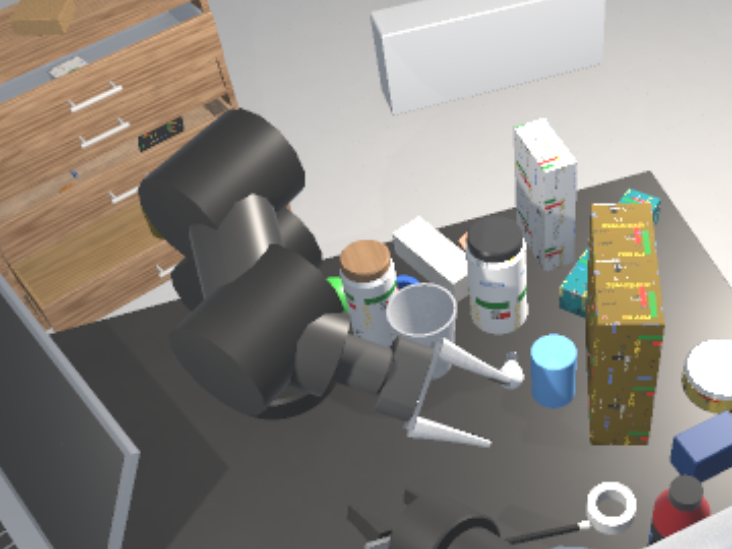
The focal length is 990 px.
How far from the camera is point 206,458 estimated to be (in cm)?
110.6

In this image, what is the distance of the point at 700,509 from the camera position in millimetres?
857

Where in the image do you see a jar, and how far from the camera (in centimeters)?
(497, 275), 108.3 centimeters

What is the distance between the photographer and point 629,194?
1240 millimetres

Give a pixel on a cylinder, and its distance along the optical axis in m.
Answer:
(554, 371), 1.032 m

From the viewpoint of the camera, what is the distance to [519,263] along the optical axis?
1.08 m

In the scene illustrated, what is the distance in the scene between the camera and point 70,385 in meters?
0.95

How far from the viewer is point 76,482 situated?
0.97 m

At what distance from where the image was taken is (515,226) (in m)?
1.09

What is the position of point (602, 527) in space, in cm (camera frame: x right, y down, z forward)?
(23.7, 25.3, 96.4)

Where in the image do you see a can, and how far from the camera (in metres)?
(720, 377), 1.035 metres

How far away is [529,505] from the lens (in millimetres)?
1005
